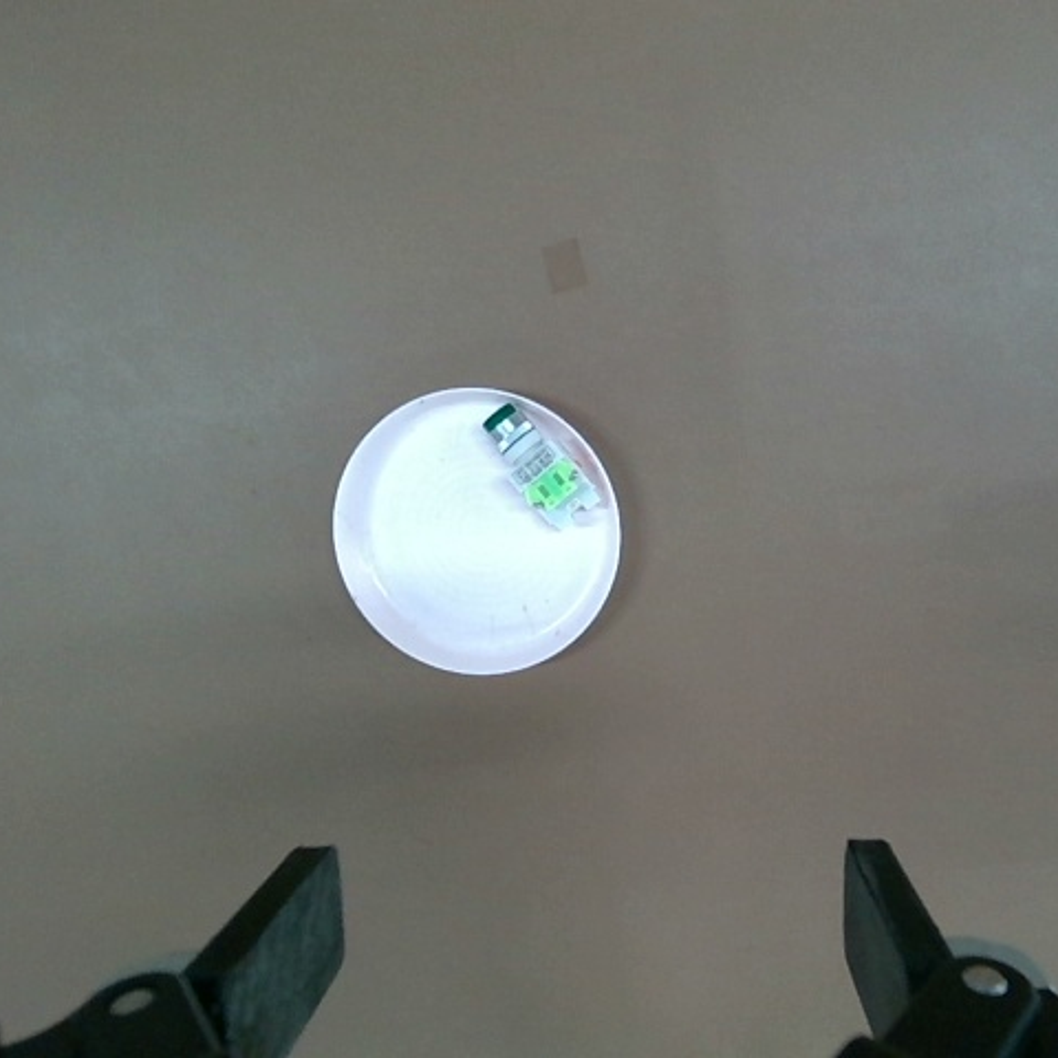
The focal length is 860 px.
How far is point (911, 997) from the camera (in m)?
0.112
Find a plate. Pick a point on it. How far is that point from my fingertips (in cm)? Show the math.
Where the fingertips would meet: at (599, 861), depth ≈ 16.4 cm
Plate: at (472, 585), depth ≈ 56.6 cm
Forward = object depth − fingertip depth = 56.6 − 16.4 = 40.2 cm
Right of the fingertips ≈ -10.9 cm
Down from the fingertips ≈ -3.2 cm
Total distance = √(forward² + right² + down²) = √(40.2² + (-10.9)² + (-3.2)²) = 41.8 cm
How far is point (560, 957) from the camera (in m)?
0.607
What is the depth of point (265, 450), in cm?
56.0
